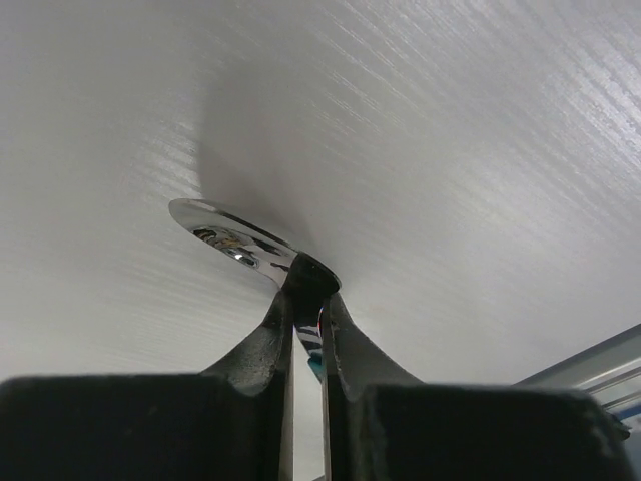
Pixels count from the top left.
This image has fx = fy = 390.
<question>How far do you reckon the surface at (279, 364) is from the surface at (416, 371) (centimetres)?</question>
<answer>approx. 12.8 centimetres</answer>
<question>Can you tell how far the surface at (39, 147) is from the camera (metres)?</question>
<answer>approx. 0.096 metres</answer>
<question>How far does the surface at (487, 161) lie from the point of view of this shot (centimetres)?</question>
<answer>approx. 10.7 centimetres</answer>
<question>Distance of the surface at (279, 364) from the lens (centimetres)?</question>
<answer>approx. 8.0 centimetres</answer>
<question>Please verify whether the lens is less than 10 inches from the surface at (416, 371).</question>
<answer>yes</answer>
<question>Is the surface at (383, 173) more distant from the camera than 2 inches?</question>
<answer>yes</answer>
